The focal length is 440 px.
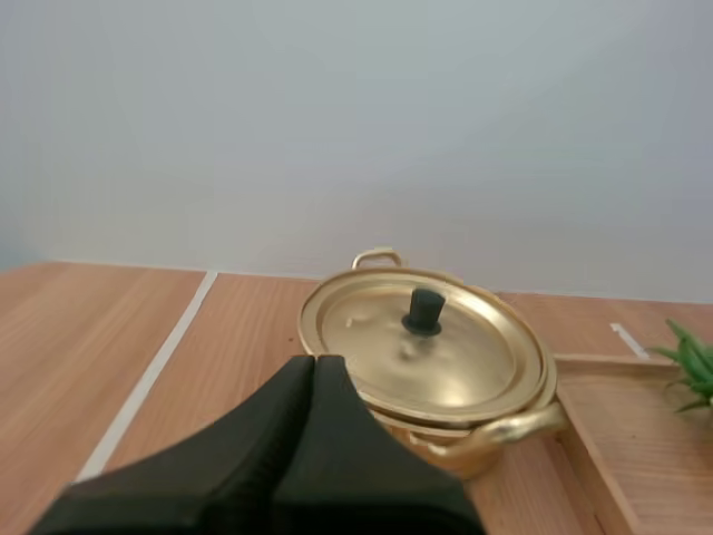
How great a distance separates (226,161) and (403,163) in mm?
181

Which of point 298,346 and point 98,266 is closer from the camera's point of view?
point 298,346

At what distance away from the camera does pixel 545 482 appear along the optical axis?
29.0 cm

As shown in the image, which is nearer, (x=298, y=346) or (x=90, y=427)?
(x=90, y=427)

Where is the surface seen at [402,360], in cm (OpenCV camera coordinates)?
(2.6, 6.3, 27.7)

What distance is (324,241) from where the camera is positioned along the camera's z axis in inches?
19.06

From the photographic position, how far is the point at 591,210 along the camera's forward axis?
47.2 centimetres

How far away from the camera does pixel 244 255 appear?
0.491 m

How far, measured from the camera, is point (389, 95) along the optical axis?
41.6cm

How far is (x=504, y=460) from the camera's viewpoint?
0.304 m

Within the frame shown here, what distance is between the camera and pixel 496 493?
281 millimetres

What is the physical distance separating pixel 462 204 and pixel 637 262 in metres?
0.223

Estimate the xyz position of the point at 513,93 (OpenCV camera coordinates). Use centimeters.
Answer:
(14.5, -16.2, 41.6)

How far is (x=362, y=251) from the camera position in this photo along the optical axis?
1.609 ft

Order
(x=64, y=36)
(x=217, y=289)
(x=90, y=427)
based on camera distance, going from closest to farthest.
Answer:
(x=90, y=427) < (x=64, y=36) < (x=217, y=289)

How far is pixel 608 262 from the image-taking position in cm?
50.0

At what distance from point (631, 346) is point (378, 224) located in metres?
0.294

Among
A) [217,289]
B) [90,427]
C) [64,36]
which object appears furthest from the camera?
[217,289]

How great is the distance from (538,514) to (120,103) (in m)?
0.484

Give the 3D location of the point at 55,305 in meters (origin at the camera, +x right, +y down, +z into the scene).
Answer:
(-0.309, 0.045, 0.434)

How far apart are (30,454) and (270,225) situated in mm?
280

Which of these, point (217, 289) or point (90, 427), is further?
point (217, 289)

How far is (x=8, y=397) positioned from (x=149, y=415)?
109 millimetres
